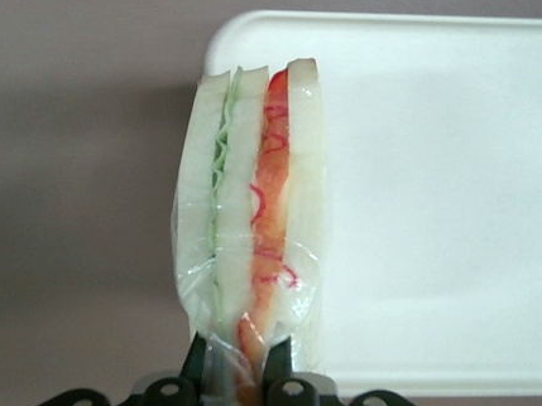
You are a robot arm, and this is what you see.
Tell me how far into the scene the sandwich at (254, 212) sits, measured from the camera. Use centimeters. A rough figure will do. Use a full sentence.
The distance between the lens and the sandwich at (254, 212) is 14 cm.
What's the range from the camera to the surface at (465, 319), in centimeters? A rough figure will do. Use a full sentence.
The camera sees the surface at (465, 319) at a depth of 35 cm.
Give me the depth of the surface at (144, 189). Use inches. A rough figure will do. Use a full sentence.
In this image, the depth of the surface at (144, 189) is roughly 13 in.
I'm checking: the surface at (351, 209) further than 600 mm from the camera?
No
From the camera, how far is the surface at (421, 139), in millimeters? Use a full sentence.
Relative to the camera, the surface at (421, 139) sits at a depth of 306 mm.
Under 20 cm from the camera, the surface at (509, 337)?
No
